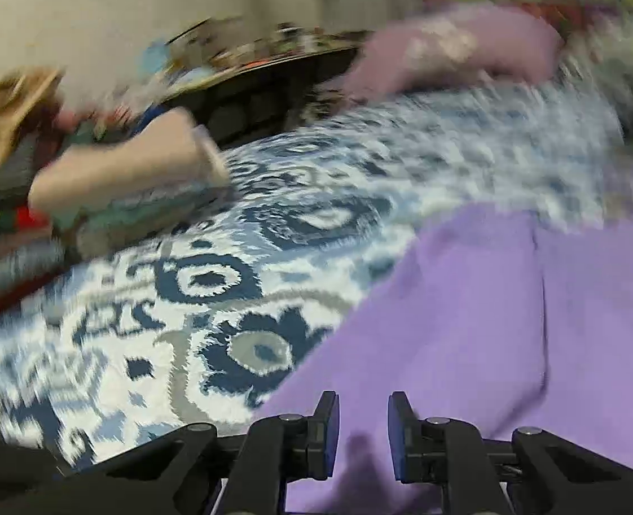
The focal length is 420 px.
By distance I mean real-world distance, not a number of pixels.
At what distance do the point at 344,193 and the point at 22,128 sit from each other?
106.7 cm

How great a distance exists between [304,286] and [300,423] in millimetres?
247

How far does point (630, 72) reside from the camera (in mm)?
265

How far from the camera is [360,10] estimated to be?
5.353 feet

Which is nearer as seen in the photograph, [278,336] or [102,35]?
[278,336]

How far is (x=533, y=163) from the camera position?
0.470 m

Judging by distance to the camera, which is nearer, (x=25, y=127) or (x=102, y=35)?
(x=25, y=127)

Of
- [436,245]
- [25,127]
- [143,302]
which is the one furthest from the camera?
[25,127]

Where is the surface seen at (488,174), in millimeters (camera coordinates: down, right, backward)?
(-101, 199, -461)

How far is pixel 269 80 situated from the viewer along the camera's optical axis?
2111 mm

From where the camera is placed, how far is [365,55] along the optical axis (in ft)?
4.217

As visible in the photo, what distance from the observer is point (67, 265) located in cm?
52.9

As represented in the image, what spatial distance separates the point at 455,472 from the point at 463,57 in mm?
1189

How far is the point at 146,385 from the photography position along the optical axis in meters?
0.278

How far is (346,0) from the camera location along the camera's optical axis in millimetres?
1638

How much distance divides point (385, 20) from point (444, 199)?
1535mm

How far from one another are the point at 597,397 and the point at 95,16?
6.655ft

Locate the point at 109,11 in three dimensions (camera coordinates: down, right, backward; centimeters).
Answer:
(-110.2, -93.6, -146.5)

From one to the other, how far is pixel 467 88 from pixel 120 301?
3.383 ft

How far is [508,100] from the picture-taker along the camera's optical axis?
843mm

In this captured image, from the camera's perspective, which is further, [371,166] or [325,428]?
[371,166]

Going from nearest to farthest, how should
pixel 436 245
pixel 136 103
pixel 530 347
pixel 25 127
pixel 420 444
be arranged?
pixel 420 444
pixel 530 347
pixel 436 245
pixel 25 127
pixel 136 103

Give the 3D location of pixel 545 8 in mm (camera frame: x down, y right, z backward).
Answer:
(-961, 808, -1199)
